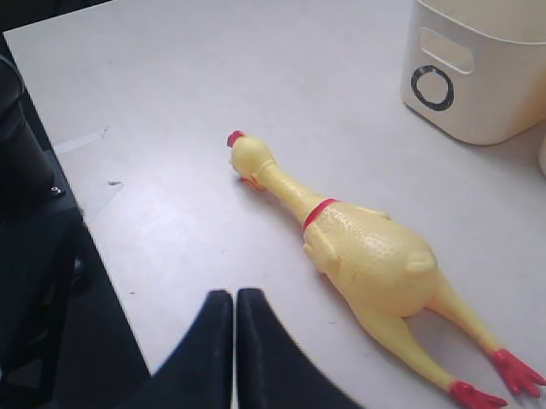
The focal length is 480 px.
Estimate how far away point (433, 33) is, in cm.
53.3
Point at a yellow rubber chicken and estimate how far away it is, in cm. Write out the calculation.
Location: (383, 268)
Edges: (346, 300), (419, 237)
Apparent size = √((419 − 346)² + (300 − 237)²) = 96 px
Real size ≈ 8.3 cm
Depth = focal length × real size ÷ apparent size = 480 × 8.3 ÷ 96 = 41.5 cm
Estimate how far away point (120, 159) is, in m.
0.608
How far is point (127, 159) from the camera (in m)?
0.607
